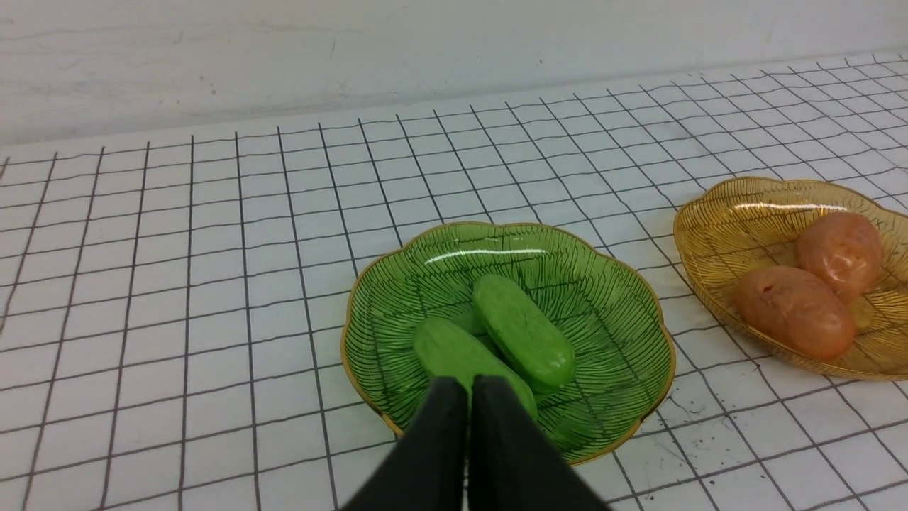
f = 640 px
How broad is the potatoes? Around 0.063 m
When you look at this picture and think about how far things are from the camera, which would you say is nearer, the green plate or the cucumbers? The cucumbers
If I'm looking through this camera, how far away is the potatoes? Around 0.479 m
